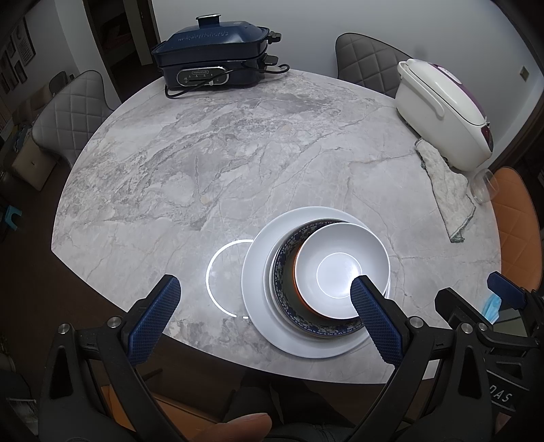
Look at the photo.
Estimate the distance from the camera to the dark blue electric cooking pot. Use cm. (Use "missing" if it's out of view.)

42.4 cm

Measure how much further back point (268, 88) is relative to point (214, 135). Use cm.

9.2 cm

